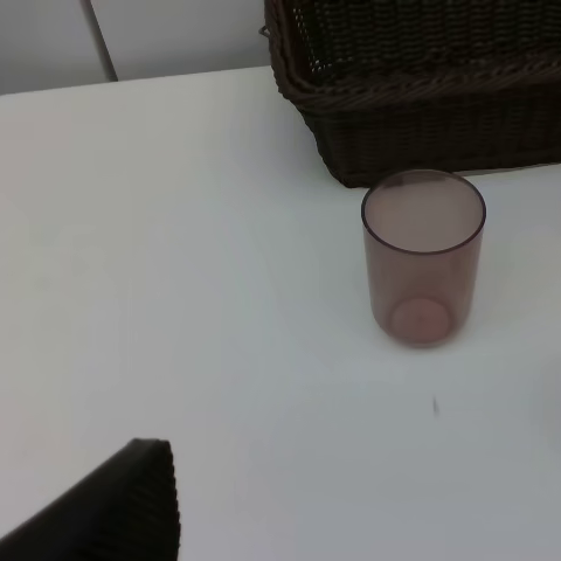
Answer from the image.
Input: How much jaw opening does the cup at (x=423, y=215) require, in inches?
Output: 2.5 inches
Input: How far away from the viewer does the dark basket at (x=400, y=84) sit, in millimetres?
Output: 466 millimetres
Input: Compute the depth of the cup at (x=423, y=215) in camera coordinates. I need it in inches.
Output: 16.8 inches
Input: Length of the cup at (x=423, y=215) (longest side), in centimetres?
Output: 10.9 centimetres
